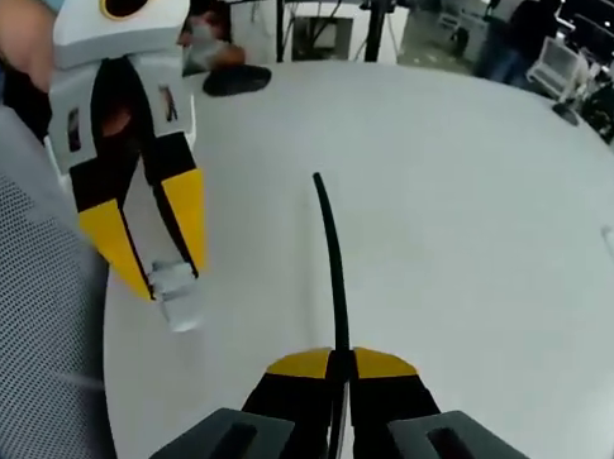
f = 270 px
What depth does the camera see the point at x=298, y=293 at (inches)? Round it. About 7 inches
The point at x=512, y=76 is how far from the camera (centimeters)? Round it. About 189 centimeters
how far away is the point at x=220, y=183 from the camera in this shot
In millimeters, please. About 230 millimeters
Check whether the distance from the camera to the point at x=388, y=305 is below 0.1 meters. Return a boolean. False
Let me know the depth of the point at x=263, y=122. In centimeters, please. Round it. About 29 centimeters
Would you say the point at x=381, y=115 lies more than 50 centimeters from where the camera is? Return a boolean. False
